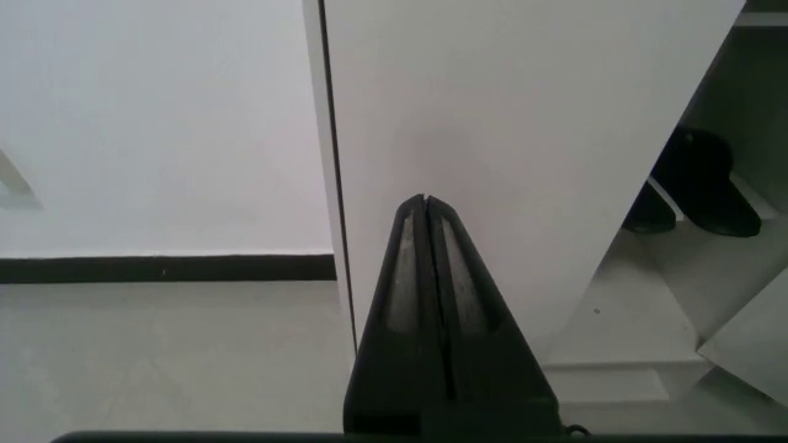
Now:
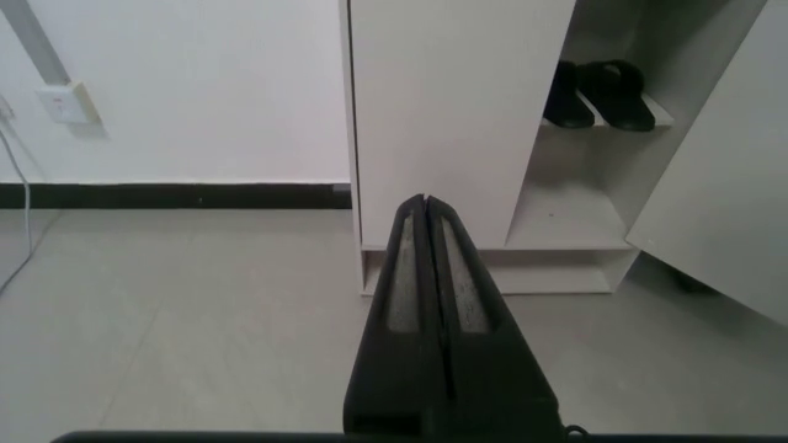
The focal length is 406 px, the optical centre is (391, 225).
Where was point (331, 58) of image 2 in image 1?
[314, 117]
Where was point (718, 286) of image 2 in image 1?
out of view
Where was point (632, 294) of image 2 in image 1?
[697, 403]
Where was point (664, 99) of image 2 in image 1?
[761, 182]
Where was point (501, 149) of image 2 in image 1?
[550, 273]
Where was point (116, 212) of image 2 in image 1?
[60, 288]
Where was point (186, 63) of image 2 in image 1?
[127, 123]
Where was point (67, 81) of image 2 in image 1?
out of view
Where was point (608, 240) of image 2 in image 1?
[675, 351]
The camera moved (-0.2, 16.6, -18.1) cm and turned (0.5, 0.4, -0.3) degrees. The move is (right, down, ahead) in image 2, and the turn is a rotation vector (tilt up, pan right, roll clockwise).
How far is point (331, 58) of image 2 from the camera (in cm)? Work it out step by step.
Match in image 1: (314, 117)
Lens distortion: small
With the camera's turn undone = (314, 117) rotated by (-0.5, -0.4, 0.3) degrees = (312, 120)
Parallax in y = 120 - 58 = 62 px
Pixels from centre = 120 - 225 = -105 px
Depth = (focal length * move down - pixels from centre * move ahead) / parallax = (406 * 16.6 - (-105) * (-18.1)) / 62 = (6739.6 - 1900.5) / 62 = 4839.1 / 62 = 78.1 cm
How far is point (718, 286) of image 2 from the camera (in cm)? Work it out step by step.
Match in image 1: out of view, so can't triangulate
Depth: about 68.8 cm
